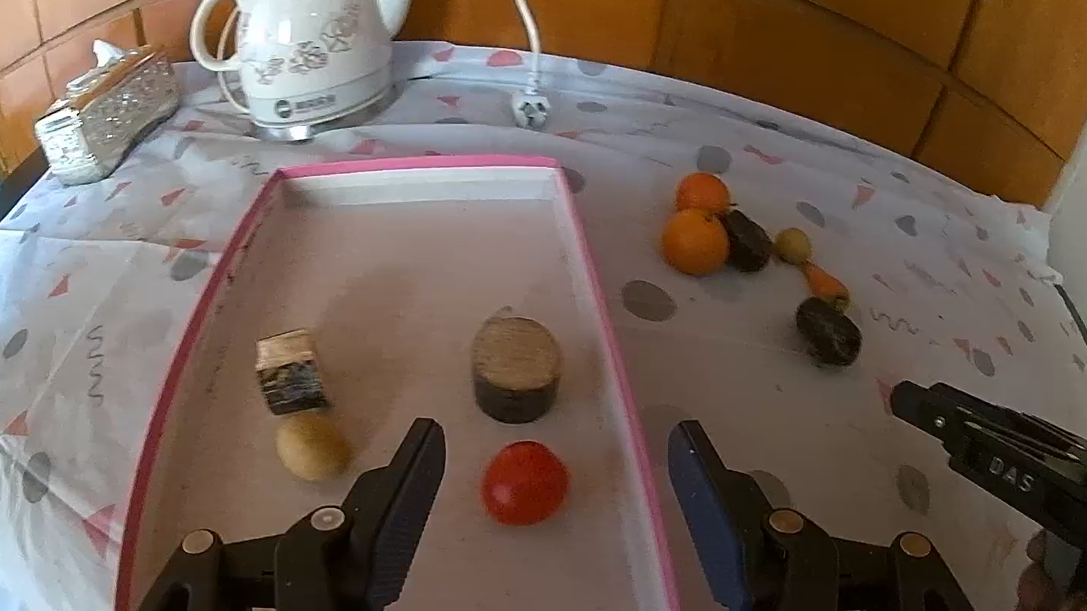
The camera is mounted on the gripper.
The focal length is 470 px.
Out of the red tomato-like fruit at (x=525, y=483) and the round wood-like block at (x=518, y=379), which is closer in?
the red tomato-like fruit

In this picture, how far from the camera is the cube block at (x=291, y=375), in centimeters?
around 15.4 cm

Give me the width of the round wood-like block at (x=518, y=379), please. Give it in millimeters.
around 34 mm

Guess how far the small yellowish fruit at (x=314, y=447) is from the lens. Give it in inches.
around 5.7 in

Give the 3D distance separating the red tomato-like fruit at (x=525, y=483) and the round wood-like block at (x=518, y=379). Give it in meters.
around 0.041 m

